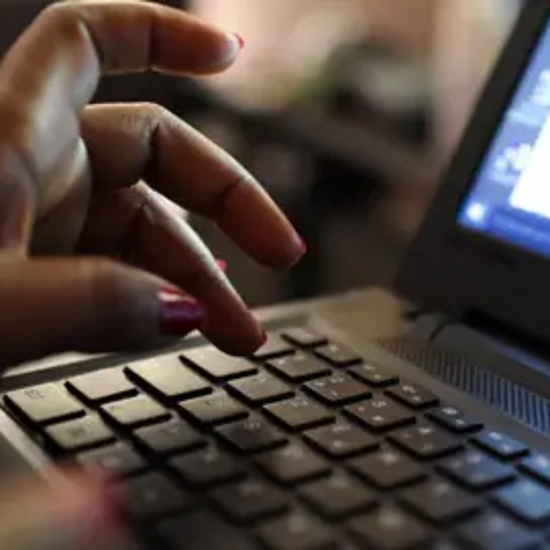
What depth would a depth sensor at the camera report for the laptop vent?
=> 0.406 metres
How far is the black key at (388, 469) from me, looking through this camera?
=> 0.358 metres
What is the direct line distance between the laptop vent at (524, 406) and the black key at (388, 469)?
=> 0.059 metres
